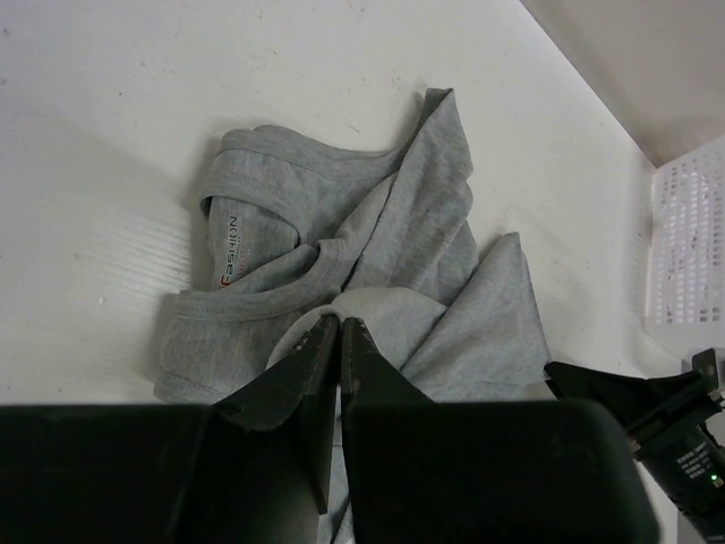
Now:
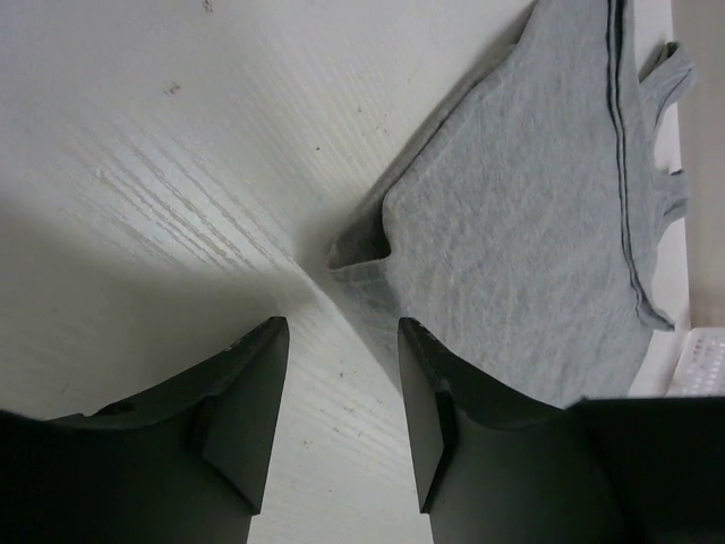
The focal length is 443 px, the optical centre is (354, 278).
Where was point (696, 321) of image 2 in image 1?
[659, 160]
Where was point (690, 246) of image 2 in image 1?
[608, 95]
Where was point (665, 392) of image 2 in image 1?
[652, 237]
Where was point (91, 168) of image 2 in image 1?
out of view
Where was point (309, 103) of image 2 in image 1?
[101, 70]
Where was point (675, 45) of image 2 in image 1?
out of view
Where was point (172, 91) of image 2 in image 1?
[1, 84]
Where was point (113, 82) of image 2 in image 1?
out of view
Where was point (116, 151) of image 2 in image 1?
out of view
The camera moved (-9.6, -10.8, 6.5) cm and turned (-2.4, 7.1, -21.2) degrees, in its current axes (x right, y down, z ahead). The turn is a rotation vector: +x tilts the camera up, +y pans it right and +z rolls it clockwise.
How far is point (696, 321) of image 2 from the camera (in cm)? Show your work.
In image 1: (659, 160)
Lens distortion: small
With the camera's turn undone = (659, 160) rotated by (2.4, -7.1, 21.2) degrees = (610, 251)
Parallax in x = 610 − 696 = -86 px
Pixels from centre = 610 − 354 = 256 px
Depth = (focal length × move right − pixels from centre × move ahead) ÷ parallax = (443 × (-9.6) − 256 × 6.5) ÷ (-86) = (-4252.8 − 1664) ÷ (-86) = -5916.8 ÷ (-86) = 68.8 cm
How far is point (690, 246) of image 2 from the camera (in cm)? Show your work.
In image 1: (608, 95)
Lens distortion: small
With the camera's turn undone = (608, 95) rotated by (2.4, -7.1, 21.2) degrees = (592, 176)
Parallax in x = 592 − 690 = -98 px
Pixels from centre = 592 − 354 = 238 px
Depth = (focal length × move right − pixels from centre × move ahead) ÷ parallax = (443 × (-9.6) − 238 × 6.5) ÷ (-98) = (-4252.8 − 1547) ÷ (-98) = -5799.8 ÷ (-98) = 59.2 cm
